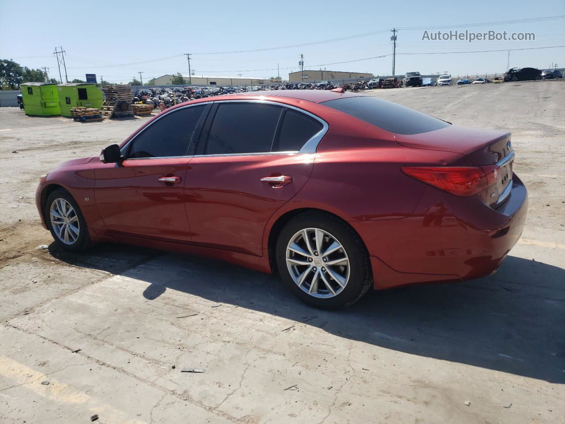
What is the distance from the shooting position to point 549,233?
16.4ft

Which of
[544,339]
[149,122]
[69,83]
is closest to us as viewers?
[544,339]

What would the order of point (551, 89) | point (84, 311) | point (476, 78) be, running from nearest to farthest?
point (84, 311)
point (551, 89)
point (476, 78)

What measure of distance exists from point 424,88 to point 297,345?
40.5 meters

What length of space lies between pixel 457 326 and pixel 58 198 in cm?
426

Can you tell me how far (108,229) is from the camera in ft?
15.6

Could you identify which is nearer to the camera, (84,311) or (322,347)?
(322,347)

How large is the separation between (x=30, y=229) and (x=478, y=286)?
551cm

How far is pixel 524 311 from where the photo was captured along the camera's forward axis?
3.41 metres

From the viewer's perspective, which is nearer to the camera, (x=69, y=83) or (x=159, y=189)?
(x=159, y=189)

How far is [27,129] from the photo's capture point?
81.1 feet

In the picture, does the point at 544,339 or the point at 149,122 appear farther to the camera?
the point at 149,122

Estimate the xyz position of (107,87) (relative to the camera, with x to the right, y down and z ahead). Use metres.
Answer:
(-11.96, -8.47, 31.41)

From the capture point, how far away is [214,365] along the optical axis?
2.95m

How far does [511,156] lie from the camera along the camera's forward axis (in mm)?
3607

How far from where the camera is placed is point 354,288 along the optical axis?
332 cm

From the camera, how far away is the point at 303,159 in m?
3.45

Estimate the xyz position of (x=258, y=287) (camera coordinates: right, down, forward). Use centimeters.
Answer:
(-21, 67, 408)

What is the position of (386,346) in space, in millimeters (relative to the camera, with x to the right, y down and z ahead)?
(697, 894, 3076)

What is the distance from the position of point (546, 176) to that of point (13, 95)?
64.2 meters

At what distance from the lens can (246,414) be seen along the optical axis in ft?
8.15

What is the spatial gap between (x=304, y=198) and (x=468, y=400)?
5.39 feet

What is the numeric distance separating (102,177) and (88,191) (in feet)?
0.83
